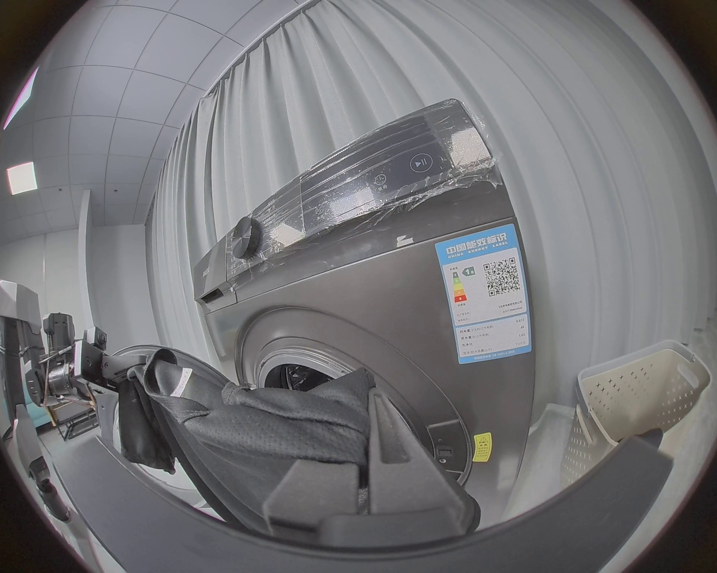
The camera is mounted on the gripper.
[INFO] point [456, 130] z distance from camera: 4.9 inches
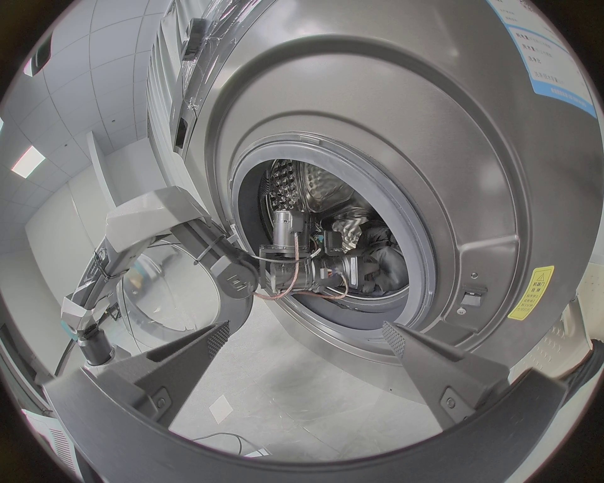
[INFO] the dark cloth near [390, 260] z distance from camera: 11.4 inches
